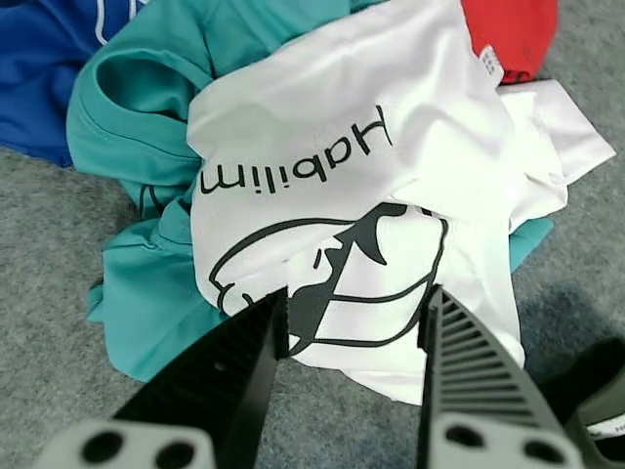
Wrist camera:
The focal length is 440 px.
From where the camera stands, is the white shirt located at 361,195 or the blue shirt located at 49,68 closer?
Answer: white shirt
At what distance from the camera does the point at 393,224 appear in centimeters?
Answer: 18.9
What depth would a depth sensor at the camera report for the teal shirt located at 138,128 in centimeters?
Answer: 20.7
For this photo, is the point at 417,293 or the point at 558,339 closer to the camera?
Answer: point at 417,293
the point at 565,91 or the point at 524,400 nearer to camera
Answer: point at 524,400
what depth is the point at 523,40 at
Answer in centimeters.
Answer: 23.7
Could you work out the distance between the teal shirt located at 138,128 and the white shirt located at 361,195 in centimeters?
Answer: 11.3
